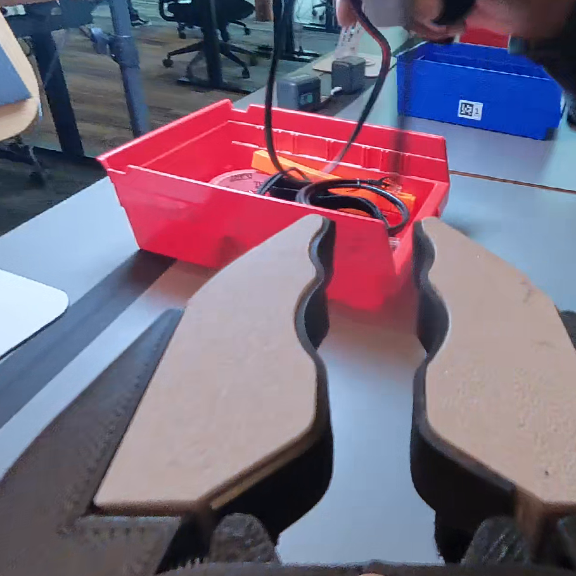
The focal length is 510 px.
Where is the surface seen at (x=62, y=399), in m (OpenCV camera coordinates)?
(-0.154, 0.078, 0.407)

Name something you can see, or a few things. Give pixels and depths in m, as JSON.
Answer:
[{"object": "grey tabletop", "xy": [556, 243], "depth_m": 0.543}, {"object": "red plastic bin", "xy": [187, 196], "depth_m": 0.473}]

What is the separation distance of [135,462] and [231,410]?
1.4 cm

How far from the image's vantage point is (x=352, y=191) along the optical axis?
57.4cm

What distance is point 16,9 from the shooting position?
212.4cm

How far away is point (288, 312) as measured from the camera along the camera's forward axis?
0.095 m

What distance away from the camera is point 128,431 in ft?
0.255

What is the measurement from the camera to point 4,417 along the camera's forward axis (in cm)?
39.7

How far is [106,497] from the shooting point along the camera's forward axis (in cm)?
7.0

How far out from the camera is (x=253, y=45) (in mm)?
4523

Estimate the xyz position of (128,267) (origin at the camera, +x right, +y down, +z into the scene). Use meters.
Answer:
(-0.149, -0.023, 0.541)

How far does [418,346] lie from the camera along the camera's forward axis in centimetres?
42.5
